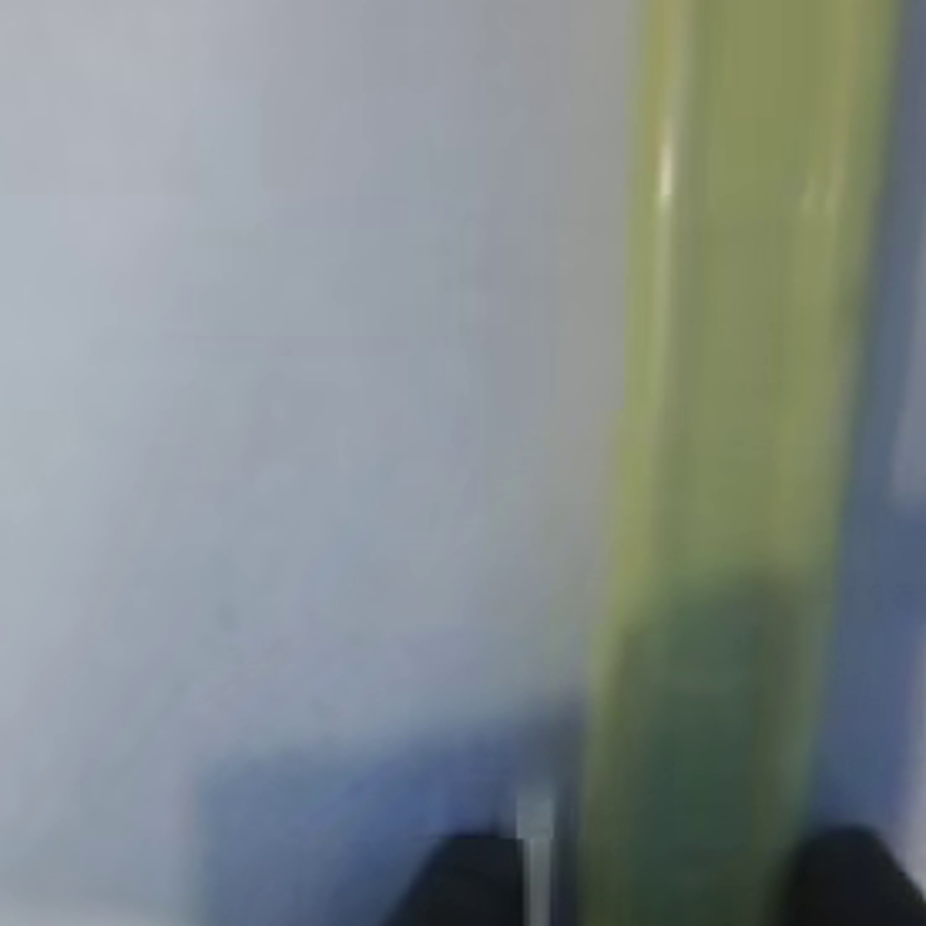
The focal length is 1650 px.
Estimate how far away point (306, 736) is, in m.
0.112
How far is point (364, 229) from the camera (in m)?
0.101
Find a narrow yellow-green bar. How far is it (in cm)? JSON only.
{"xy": [726, 437], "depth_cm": 10.1}
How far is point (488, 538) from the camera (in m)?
0.107
